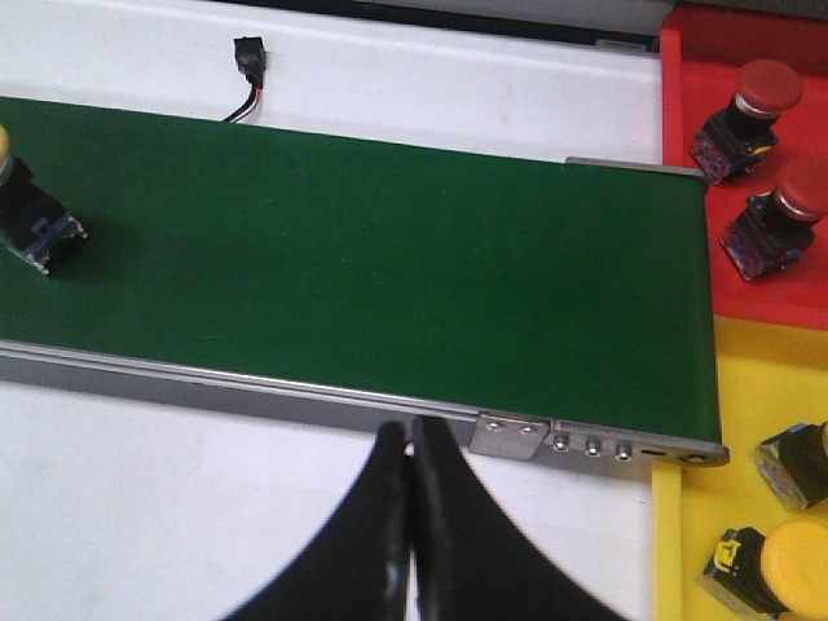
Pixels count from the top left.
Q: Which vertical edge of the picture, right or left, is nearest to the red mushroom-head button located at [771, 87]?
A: right
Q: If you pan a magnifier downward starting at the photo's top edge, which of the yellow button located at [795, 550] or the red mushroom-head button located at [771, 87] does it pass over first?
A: the red mushroom-head button
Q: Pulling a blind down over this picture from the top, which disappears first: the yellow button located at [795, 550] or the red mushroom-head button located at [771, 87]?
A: the red mushroom-head button
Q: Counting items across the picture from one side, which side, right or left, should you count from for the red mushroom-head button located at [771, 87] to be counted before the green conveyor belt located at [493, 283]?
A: right
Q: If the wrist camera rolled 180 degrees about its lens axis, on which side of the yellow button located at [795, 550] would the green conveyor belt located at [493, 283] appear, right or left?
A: right
